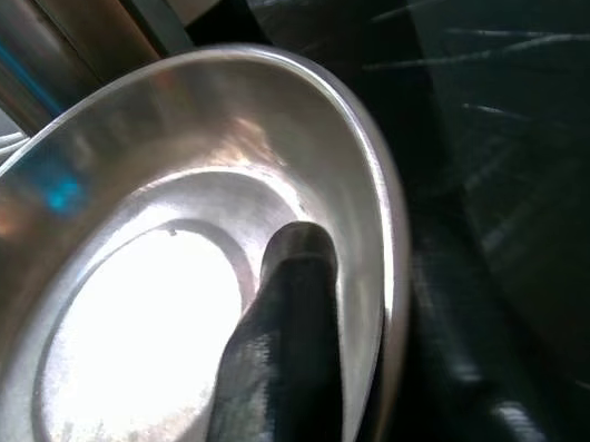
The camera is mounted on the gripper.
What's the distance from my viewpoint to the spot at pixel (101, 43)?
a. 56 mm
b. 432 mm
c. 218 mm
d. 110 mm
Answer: c
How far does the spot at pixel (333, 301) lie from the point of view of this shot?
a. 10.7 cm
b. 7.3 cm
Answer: b
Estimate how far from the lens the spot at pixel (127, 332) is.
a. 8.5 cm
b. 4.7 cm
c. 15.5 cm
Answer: c
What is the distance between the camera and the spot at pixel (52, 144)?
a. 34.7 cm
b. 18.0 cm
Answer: b
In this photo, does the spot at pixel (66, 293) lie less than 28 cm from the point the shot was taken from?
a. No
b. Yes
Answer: b
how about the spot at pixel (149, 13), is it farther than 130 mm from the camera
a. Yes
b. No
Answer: a
